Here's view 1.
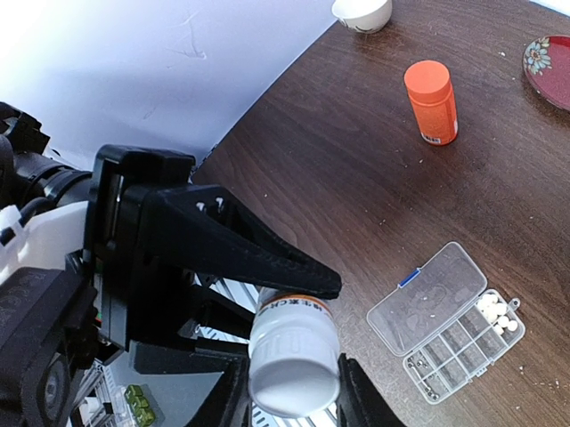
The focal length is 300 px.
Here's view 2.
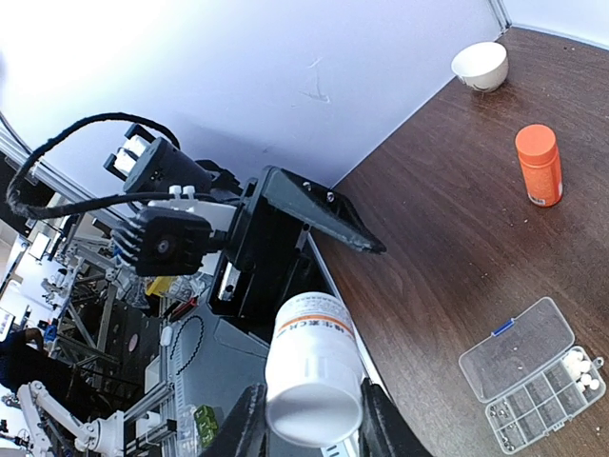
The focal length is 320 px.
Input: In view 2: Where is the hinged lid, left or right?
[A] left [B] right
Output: B
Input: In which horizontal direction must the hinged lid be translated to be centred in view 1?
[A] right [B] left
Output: B
